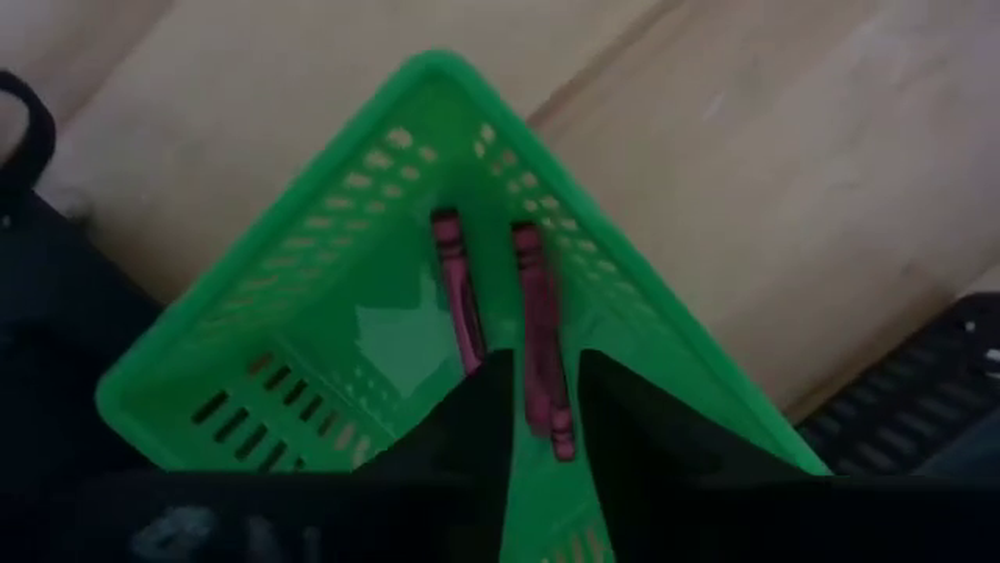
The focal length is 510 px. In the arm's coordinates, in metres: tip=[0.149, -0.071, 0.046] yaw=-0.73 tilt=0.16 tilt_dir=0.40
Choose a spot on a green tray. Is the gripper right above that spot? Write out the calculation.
Green tray: pixel (275, 338)
Where the gripper would land: (525, 317)
Gap right in the image ~ -0.080 m
Gap up in the image ~ -0.008 m
Image right, in the arm's axes = (cos(yaw), sin(yaw)) = (cos(-0.73), sin(-0.73)) = (0.745, -0.667)
Image up, in the arm's axes = (-sin(yaw), cos(yaw)) = (0.667, 0.745)
Move = gap right * image right + gap up * image up = -0.080 * (0.745, -0.667) + (-0.008) * (0.667, 0.745) = (-0.065, 0.047) m
New position = tip + move = (0.149, -0.071) + (-0.065, 0.047) = (0.084, -0.024) m
Length of the move = sqrt((-0.065)**2 + 0.047**2) = 0.080 m
Lined up (within 0.02 m)? 0.080 >= 0.02, so no
